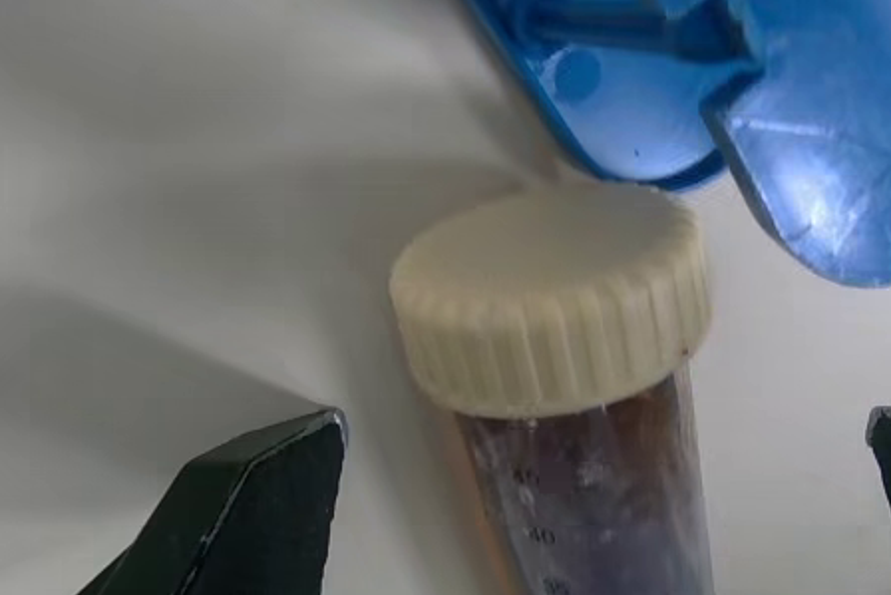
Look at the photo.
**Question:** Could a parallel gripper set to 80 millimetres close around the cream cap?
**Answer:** Yep

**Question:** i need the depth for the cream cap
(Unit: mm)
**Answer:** The depth is 82 millimetres.

